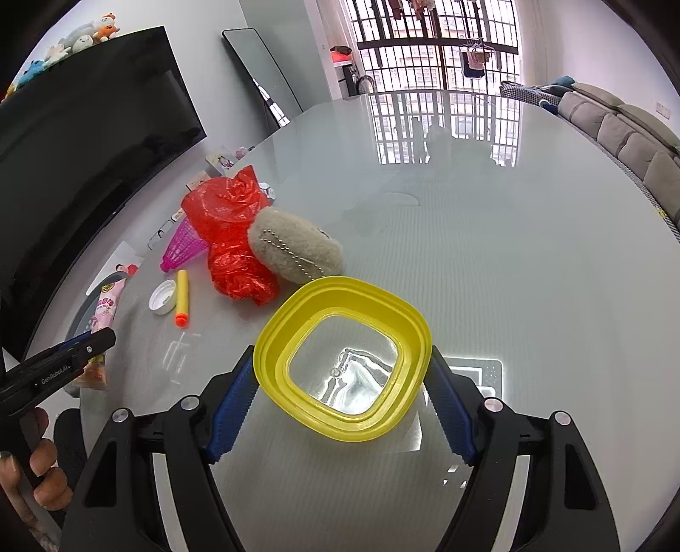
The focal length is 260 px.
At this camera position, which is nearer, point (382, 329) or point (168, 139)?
point (382, 329)

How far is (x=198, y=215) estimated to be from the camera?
0.605 ft

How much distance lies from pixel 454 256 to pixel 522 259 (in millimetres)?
61

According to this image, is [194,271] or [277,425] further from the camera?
[194,271]

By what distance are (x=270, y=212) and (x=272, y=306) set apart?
0.235 feet

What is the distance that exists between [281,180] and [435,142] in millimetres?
247

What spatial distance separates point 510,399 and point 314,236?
15.3cm

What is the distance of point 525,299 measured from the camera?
152 millimetres

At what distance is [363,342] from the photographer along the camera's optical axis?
16.0 cm

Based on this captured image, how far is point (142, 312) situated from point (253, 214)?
181 mm

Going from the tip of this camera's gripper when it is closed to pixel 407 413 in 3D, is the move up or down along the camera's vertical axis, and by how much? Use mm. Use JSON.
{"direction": "down", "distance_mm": 31}

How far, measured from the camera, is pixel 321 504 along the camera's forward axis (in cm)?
10.2

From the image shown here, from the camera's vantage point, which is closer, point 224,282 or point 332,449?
point 332,449

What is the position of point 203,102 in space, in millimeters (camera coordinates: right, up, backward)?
(-842, 1143, -1125)

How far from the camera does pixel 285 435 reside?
13.2 cm

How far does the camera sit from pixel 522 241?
0.186 metres

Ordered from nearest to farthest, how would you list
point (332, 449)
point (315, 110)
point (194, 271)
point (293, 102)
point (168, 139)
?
point (332, 449), point (194, 271), point (315, 110), point (168, 139), point (293, 102)

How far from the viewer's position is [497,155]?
0.296 m

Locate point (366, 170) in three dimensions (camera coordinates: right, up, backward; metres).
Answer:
(0.032, 0.153, -0.313)

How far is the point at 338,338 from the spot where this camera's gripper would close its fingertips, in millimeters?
38

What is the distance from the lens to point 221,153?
1.302m

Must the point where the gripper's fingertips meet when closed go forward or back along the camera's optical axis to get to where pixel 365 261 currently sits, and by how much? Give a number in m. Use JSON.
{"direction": "forward", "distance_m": 0.078}

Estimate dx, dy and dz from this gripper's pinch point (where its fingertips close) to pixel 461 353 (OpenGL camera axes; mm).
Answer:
(71, -2, -12)

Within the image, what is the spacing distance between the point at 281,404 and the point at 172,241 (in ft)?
0.820

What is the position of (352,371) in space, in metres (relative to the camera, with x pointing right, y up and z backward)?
(0.007, -0.049, -0.150)

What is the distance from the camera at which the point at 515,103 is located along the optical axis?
0.542 m

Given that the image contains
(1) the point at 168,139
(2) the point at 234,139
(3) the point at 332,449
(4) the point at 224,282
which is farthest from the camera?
(2) the point at 234,139
